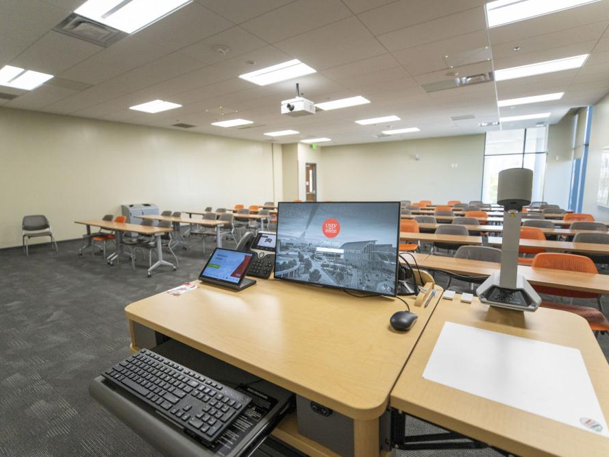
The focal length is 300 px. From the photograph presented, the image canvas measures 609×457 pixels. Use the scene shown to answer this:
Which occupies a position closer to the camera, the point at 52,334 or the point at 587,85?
the point at 52,334

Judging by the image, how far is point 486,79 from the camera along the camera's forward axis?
4797 millimetres

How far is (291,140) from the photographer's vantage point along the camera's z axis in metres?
11.4

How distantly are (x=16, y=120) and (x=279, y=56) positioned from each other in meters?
6.16

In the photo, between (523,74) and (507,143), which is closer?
(523,74)

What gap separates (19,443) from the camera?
166cm

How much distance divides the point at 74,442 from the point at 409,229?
423 centimetres

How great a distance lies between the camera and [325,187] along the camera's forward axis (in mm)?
13747

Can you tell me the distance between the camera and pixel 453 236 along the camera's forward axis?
4187 mm

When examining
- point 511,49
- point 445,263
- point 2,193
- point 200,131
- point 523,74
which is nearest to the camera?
point 445,263

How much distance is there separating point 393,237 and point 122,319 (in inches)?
121

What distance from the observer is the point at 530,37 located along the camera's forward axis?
347 centimetres

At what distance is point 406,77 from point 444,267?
11.3ft

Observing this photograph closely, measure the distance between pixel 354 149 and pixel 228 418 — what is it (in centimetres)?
1292

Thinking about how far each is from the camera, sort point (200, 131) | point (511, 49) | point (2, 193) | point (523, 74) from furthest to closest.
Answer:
point (200, 131)
point (2, 193)
point (523, 74)
point (511, 49)

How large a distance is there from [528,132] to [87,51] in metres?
11.8

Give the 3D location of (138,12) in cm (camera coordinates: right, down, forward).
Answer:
(-159, -207, 289)

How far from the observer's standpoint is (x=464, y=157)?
10.7 m

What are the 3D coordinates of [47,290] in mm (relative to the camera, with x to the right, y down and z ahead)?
(-3416, 831, 4003)

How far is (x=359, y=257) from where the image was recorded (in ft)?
4.06

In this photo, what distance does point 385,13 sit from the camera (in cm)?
291

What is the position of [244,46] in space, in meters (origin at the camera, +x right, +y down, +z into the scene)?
(-0.69, -2.11, 3.50)

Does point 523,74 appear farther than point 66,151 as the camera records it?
No
